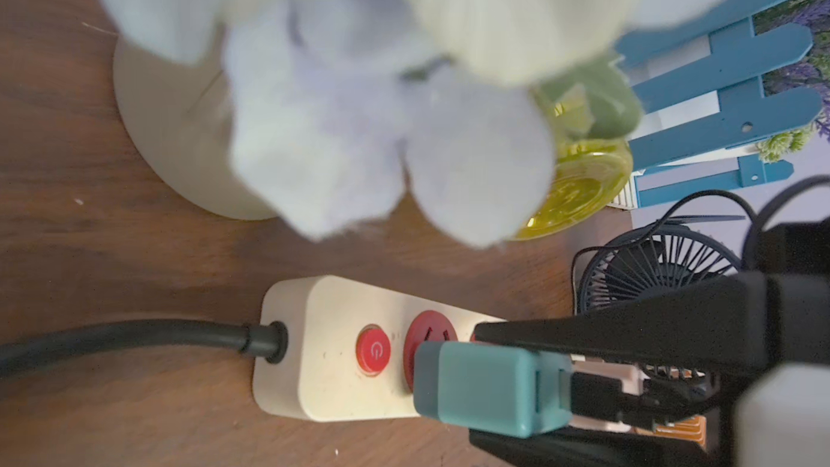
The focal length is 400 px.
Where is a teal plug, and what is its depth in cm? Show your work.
Pixel: (486, 387)
Endpoints: (414, 378), (569, 399)
Apparent size = sqrt((569 - 414)**2 + (399 - 378)**2) = 156 px
True size ~ 5.6 cm
Depth = focal length * true size / apparent size = 400 * 5.6 / 156 = 14.4 cm
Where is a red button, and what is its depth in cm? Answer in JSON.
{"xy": [374, 347], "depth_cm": 15.8}
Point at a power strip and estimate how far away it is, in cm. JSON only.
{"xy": [338, 377], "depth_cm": 14.8}
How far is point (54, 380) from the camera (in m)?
0.113
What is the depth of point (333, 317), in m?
0.150
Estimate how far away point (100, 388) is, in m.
0.120
